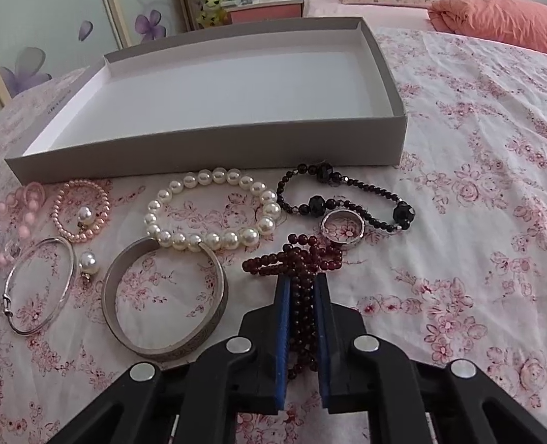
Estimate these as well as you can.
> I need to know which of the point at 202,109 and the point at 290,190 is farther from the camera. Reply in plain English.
Probably the point at 202,109.
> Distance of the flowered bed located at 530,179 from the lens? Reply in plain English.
150 millimeters.
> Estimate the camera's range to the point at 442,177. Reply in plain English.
163 millimeters from the camera.
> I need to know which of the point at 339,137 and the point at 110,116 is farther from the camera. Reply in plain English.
My answer is the point at 110,116.
